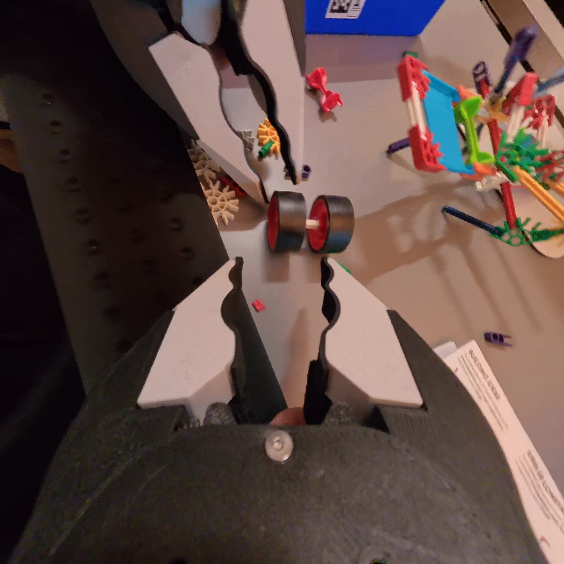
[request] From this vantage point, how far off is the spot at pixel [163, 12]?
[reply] 11.2 cm.
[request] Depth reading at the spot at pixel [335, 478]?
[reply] Roughly 4.5 cm from the viewpoint.
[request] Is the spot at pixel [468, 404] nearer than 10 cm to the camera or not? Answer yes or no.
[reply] yes
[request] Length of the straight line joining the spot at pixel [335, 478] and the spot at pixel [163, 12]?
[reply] Looks like 19.1 cm.
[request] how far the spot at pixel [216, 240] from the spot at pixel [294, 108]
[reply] 9.6 cm or so.
